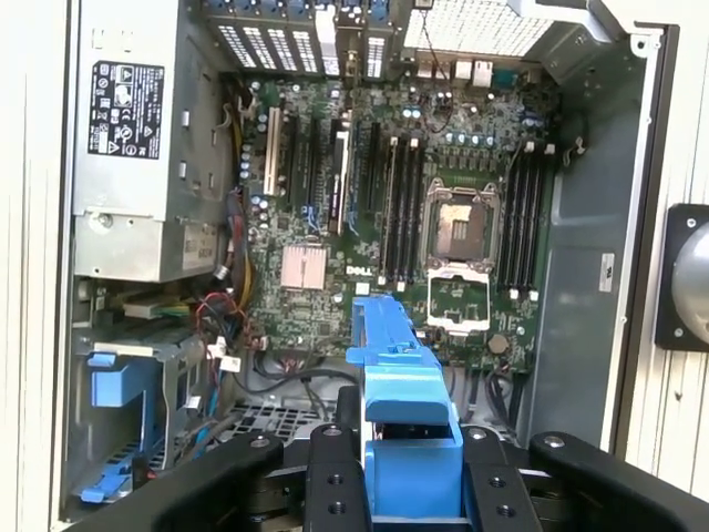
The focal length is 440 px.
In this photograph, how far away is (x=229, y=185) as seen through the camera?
1.466 feet

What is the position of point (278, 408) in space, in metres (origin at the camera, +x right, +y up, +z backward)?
(-0.082, -0.149, -0.479)

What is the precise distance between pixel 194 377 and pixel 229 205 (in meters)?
0.157

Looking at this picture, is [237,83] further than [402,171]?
No

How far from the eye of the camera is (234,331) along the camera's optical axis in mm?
431

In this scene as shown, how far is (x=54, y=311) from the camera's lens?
0.315 metres

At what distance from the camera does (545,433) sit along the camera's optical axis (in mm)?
119

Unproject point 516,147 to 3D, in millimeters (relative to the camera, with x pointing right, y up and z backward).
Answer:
(167, 127, -448)

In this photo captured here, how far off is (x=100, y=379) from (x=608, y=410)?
1.237 ft

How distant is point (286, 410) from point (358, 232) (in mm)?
209

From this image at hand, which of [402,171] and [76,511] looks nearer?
[76,511]

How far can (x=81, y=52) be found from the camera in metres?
0.301

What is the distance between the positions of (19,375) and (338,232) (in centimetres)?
27.0

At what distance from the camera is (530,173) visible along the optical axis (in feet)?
1.477

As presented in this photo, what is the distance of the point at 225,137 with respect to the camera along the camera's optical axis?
0.423 m

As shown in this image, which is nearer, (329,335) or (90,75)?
(90,75)

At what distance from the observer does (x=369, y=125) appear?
1.471ft

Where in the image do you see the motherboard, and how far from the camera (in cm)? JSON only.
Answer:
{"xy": [377, 223], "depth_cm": 45.5}
